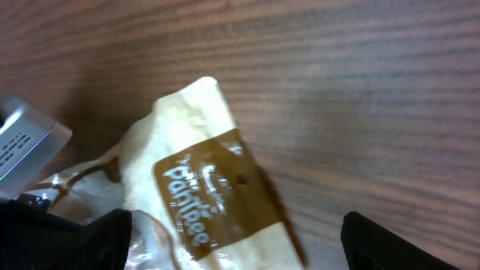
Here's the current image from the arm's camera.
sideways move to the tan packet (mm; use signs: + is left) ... 44
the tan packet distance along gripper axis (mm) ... 75
